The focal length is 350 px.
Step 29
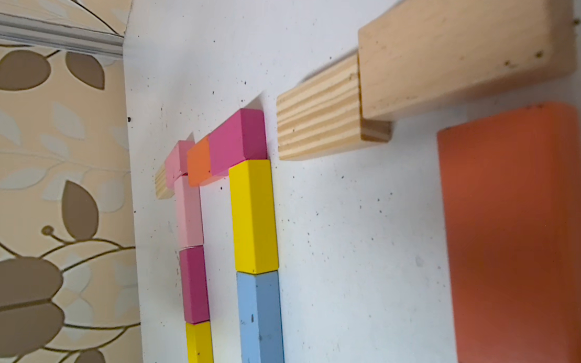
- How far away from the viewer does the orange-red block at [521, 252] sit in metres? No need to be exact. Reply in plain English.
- Maybe 0.08 meters.
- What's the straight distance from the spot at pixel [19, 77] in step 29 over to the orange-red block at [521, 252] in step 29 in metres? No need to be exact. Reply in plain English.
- Just about 0.88 meters.
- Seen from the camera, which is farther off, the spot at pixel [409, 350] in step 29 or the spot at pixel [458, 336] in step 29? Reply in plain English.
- I'd go with the spot at pixel [409, 350] in step 29.
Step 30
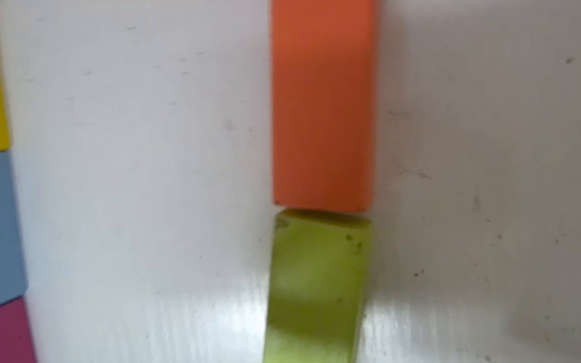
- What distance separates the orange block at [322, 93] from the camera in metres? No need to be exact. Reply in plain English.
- Maybe 0.10 meters.
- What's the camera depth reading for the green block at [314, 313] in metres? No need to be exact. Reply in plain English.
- That's 0.11 meters.
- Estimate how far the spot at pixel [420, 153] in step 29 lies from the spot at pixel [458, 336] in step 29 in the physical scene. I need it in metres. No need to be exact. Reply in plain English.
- roughly 0.06 meters
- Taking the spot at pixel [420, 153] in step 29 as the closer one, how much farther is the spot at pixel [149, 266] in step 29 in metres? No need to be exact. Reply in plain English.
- It's 0.43 meters deeper.
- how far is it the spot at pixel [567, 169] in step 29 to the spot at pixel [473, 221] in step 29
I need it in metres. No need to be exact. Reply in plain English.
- Around 0.02 meters, point to point.
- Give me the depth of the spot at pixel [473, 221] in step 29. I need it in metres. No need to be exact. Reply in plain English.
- Around 0.09 meters.
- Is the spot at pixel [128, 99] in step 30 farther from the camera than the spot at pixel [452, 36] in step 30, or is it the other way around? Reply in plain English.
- The spot at pixel [128, 99] in step 30.
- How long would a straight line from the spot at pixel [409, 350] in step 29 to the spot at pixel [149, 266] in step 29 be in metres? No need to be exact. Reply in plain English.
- Best guess: 0.50 meters.
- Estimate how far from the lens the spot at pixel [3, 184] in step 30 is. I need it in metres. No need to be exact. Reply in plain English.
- It's about 0.16 meters away.
